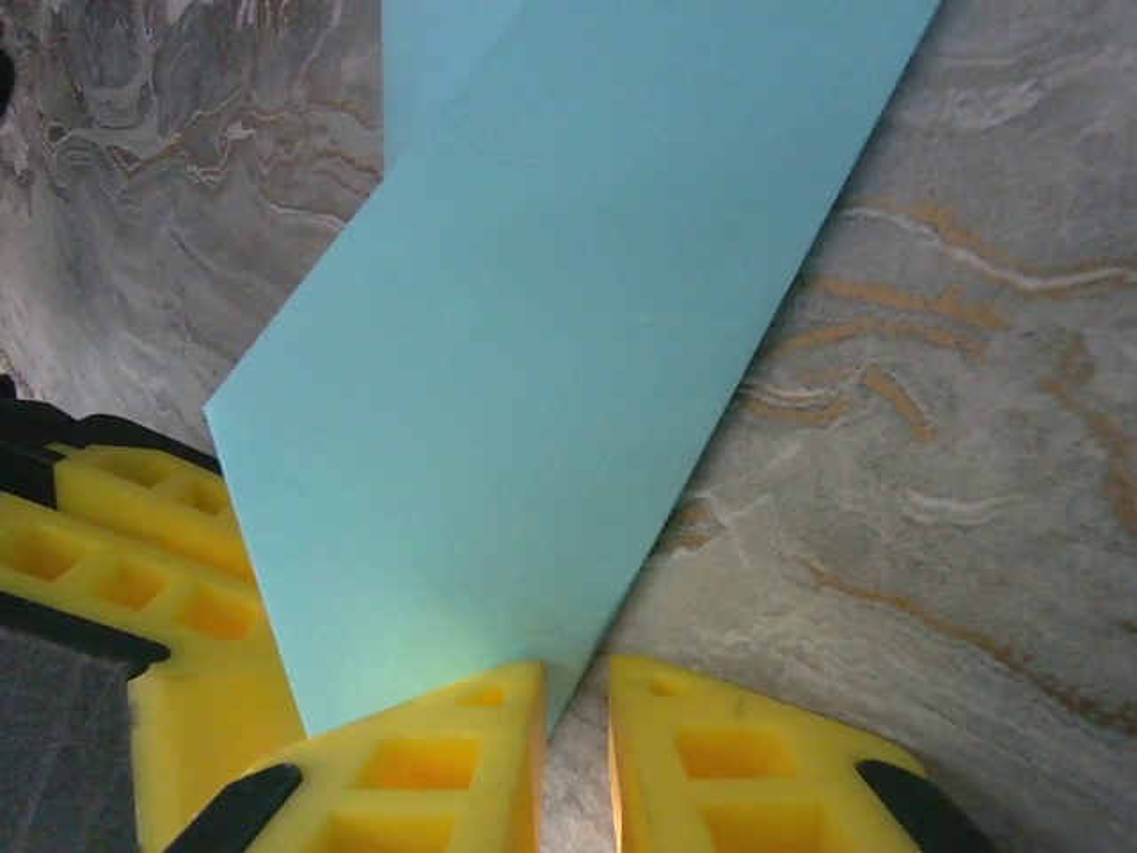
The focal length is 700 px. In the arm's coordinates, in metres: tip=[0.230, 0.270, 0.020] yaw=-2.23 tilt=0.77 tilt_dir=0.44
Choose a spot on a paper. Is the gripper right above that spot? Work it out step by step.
Paper: at (464, 427)
Spot straight below the gripper: (578, 690)
Gap right in the picture ~ -0.005 m
Gap up in the picture ~ 0.037 m
Picture right, in the arm's axes = (cos(yaw), sin(yaw)) = (cos(-2.23), sin(-2.23)) = (-0.612, -0.790)
Picture up, in the arm's axes = (-sin(yaw), cos(yaw)) = (0.790, -0.612)
Move = gap right * picture right + gap up * picture up = -0.005 * (-0.612, -0.790) + 0.037 * (0.790, -0.612) = (0.032, -0.019) m
Goal = tip + move = (0.230, 0.270) + (0.032, -0.019) = (0.262, 0.251) m
Distance to move = sqrt(0.032**2 + (-0.019)**2) = 0.037 m
Lined up (within 0.02 m)? 0.037 >= 0.02, so no
